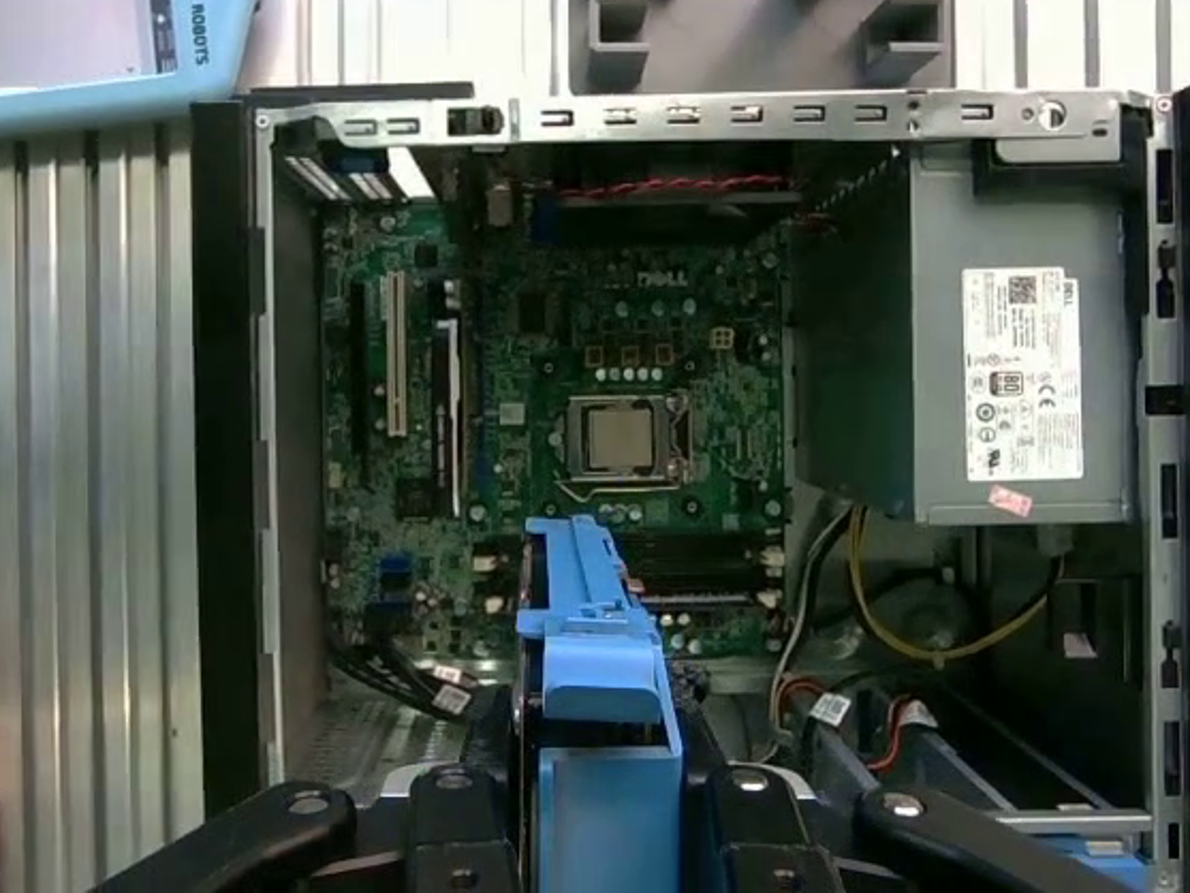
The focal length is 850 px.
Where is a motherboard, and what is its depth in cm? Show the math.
Position in the image: (518, 370)
Opposite edges: (328, 428), (783, 422)
Span in the image = √((783 - 328)² + (428 - 422)²) = 455 px
True span ≈ 24.0 cm
Distance = focal length · true span / span in the image = 850 · 24.0 / 455 = 44.8 cm
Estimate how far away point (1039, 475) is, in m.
0.305
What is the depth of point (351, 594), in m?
0.444
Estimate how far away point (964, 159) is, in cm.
30.5
